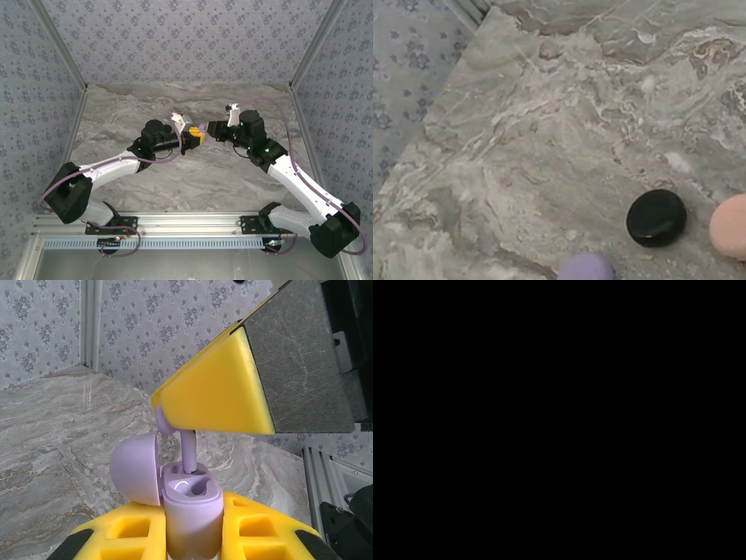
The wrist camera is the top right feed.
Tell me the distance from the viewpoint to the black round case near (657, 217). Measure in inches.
16.5 inches
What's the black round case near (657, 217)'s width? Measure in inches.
1.9 inches
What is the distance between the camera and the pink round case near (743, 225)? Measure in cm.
37.4 centimeters
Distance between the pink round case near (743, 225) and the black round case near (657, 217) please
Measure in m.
0.070 meters
